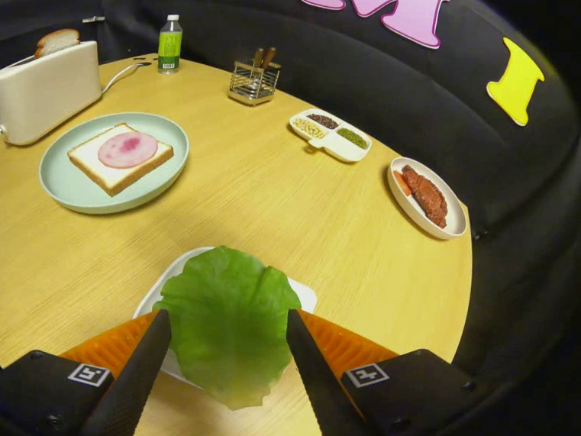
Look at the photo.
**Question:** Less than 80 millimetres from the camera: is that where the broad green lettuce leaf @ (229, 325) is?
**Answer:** Nope.

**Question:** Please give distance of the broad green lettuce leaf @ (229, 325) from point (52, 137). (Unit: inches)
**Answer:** 16.9 inches.

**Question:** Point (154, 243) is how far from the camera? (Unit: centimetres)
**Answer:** 22.0 centimetres.

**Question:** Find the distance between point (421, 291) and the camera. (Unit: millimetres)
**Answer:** 296 millimetres.

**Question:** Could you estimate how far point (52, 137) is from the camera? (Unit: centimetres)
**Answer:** 24.7 centimetres.

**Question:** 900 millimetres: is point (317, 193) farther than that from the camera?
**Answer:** Nope.

